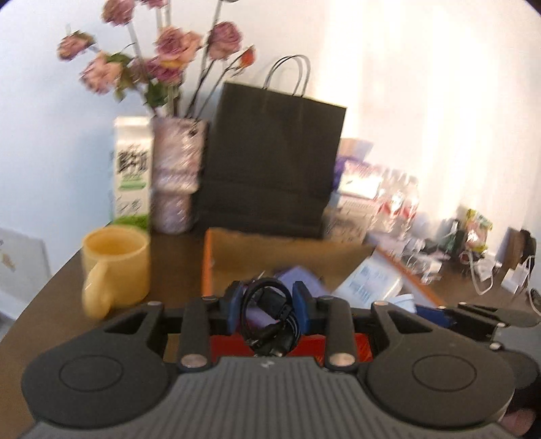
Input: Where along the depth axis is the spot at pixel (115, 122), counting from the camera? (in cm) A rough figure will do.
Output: 37 cm
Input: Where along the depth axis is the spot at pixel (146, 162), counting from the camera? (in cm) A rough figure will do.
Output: 42 cm
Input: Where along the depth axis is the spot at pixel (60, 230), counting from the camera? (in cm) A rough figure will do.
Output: 58 cm
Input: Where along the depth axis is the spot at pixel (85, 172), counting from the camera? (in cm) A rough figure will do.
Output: 54 cm
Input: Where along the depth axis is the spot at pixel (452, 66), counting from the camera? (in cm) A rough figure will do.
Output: 54 cm
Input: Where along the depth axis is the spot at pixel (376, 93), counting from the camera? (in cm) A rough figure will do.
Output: 56 cm
